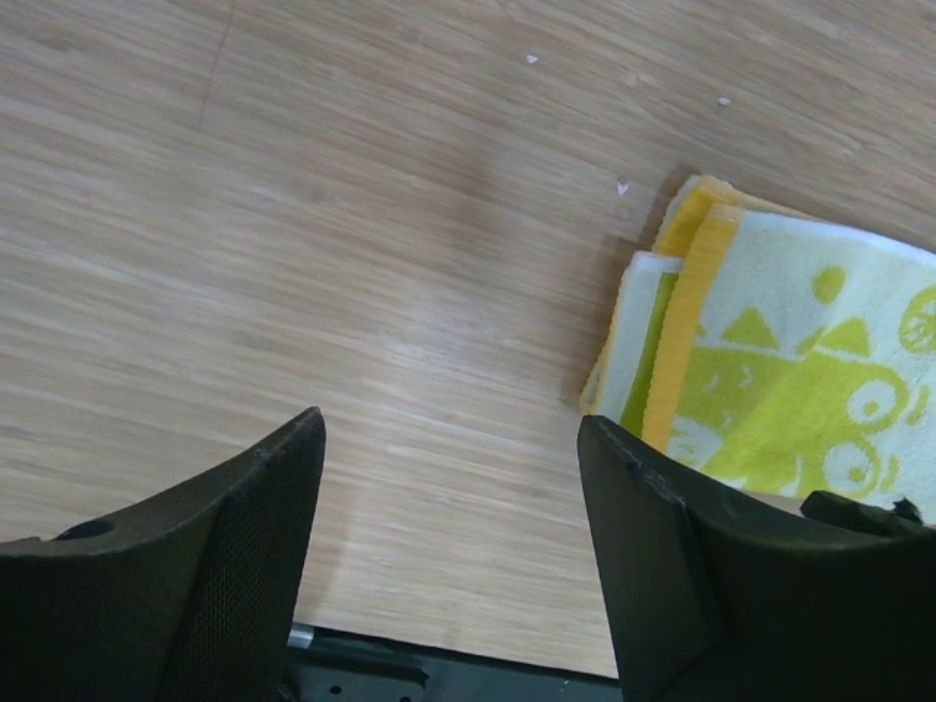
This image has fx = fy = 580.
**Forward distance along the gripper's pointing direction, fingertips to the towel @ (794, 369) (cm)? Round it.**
7

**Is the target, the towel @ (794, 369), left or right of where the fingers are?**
right

